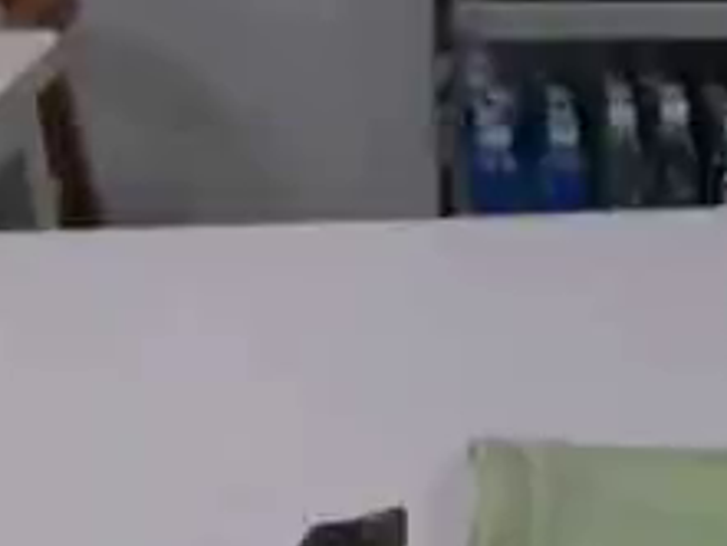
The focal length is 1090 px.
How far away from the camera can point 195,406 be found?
16.25 inches

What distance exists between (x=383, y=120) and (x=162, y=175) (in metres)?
0.390

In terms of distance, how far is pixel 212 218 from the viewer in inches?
77.93

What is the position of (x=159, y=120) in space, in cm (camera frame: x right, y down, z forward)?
(-32.8, -25.6, 190.6)

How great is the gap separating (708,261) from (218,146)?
150.3 centimetres

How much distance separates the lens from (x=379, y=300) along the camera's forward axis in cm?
47.5

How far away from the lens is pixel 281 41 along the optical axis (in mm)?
1831

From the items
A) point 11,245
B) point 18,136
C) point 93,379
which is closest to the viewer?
point 93,379

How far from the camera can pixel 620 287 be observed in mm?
468

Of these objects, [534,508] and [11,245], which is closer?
[534,508]

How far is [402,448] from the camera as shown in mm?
379

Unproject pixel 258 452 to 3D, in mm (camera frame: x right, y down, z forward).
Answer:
(-34, 61, 385)

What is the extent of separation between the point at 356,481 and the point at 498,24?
943 mm

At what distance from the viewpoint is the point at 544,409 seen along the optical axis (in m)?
0.392

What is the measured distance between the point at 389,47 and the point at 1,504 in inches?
59.85

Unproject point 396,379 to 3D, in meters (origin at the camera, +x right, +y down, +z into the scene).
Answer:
(0.014, 0.041, 0.418)

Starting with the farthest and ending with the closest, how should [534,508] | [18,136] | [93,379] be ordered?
1. [18,136]
2. [93,379]
3. [534,508]

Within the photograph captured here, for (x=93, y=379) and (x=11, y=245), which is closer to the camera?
(x=93, y=379)

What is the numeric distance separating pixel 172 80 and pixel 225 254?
140.8 centimetres

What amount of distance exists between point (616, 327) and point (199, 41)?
1504 millimetres

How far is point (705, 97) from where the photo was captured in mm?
1357

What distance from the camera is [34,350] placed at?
18.02 inches

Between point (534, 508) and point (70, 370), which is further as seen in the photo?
point (70, 370)
